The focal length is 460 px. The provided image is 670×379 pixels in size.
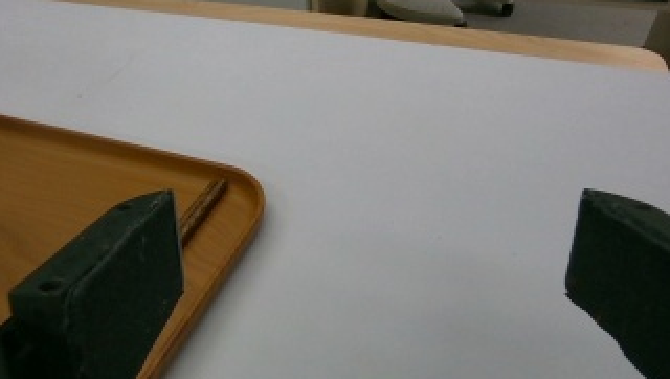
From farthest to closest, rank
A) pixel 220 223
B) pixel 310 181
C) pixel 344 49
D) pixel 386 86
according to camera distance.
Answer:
pixel 344 49
pixel 386 86
pixel 310 181
pixel 220 223

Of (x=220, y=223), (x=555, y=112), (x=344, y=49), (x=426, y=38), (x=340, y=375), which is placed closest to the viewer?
(x=340, y=375)

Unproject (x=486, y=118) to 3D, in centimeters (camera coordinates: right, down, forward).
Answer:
(10.1, -4.8, 30.2)

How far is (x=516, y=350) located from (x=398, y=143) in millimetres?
143

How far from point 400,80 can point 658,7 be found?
1177mm

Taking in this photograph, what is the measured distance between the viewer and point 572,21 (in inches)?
74.25

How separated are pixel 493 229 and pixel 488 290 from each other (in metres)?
0.038

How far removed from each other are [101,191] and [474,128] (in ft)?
0.749

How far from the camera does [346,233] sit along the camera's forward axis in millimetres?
229

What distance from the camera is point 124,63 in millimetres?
384

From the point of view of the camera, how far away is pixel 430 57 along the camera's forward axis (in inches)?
14.69

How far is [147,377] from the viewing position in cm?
16.6

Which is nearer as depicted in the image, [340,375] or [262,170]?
[340,375]

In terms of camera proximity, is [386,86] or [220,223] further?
[386,86]

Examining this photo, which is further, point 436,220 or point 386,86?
point 386,86

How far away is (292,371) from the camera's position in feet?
0.577

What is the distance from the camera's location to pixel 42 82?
1.191 ft

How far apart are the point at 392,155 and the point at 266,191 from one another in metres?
0.079

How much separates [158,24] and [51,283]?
44.7cm

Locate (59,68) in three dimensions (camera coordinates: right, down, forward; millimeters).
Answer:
(-233, -103, 381)

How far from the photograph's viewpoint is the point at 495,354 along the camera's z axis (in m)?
0.178

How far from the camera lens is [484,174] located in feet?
0.850

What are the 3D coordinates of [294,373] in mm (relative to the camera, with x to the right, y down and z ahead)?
(-16, 71, 175)
